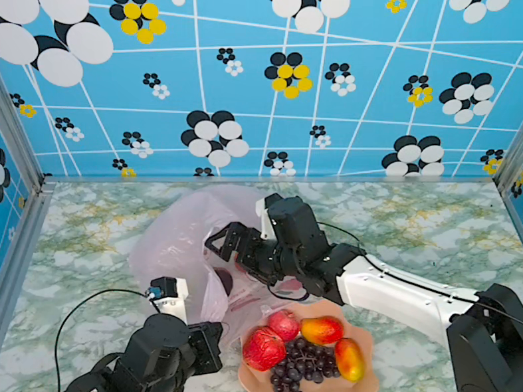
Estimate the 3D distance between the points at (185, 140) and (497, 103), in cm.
71.7
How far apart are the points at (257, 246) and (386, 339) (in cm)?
35.0
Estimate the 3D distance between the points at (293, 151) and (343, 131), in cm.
13.2
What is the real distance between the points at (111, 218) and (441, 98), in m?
0.80
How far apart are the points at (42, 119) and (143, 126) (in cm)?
23.1
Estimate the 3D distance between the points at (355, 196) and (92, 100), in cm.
65.7
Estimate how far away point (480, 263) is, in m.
1.07
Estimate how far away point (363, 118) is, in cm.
113.9
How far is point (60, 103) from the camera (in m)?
1.10
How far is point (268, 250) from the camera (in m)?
0.79
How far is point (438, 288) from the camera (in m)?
0.57
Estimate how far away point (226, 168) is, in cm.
124.8
